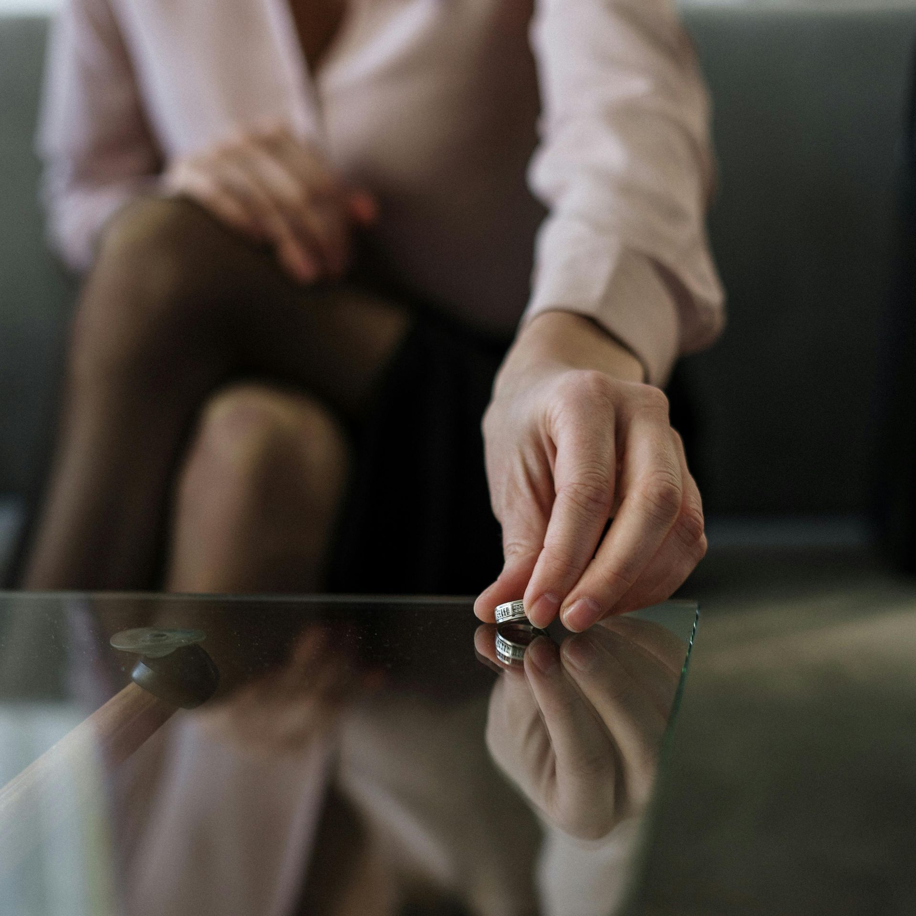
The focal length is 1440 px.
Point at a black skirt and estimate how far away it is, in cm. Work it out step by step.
Location: (424, 473)
Endpoints: (402, 591), (449, 321)
Apparent size = sqrt((449 - 402)^2 + (591 - 321)^2) = 274 px
Real size ≈ 27.0 cm
Depth = focal length * real size / apparent size = 1440 * 27.0 / 274 = 141.9 cm
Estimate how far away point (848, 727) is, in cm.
129.1
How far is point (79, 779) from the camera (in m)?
0.77
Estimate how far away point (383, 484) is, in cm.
141.9
